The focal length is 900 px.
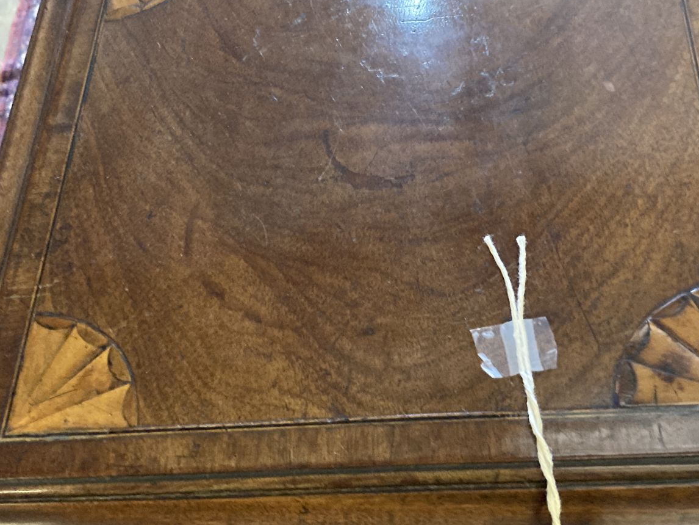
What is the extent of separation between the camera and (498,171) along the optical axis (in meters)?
0.65

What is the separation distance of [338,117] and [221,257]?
0.15 metres

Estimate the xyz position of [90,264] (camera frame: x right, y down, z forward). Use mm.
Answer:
(-188, 1, 670)

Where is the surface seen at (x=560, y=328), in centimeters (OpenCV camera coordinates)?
(14, 4, 58)

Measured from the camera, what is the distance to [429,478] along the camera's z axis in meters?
0.55

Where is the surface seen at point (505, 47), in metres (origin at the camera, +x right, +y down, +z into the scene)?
(0.13, -0.17, 0.72)

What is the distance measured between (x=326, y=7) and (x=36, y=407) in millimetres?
395

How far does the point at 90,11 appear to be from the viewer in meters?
0.82

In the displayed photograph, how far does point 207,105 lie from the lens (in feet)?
2.40

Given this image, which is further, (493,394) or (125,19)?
(125,19)

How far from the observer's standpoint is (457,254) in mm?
618

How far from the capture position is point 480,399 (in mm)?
562

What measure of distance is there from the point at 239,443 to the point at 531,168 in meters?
0.28

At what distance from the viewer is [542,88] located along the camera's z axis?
27.1 inches

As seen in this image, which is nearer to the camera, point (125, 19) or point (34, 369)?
point (34, 369)

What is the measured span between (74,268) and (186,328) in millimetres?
109

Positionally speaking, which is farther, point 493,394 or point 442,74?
point 442,74

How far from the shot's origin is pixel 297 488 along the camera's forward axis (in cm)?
56

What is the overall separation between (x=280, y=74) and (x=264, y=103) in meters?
0.03

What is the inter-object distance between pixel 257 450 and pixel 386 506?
0.09 m

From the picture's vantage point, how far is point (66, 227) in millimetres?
692
